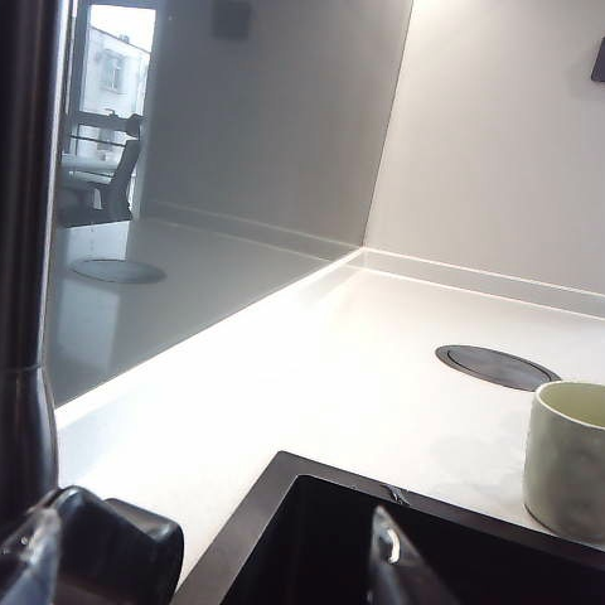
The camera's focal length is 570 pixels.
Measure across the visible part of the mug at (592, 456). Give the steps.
Physical size ≈ 12.6 cm
Edge pixels: (582, 539), (602, 386)
Apparent size = √((602 − 582)² + (539 − 386)²) = 154 px
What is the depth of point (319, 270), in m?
1.003
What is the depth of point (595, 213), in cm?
114.8
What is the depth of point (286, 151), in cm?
71.3
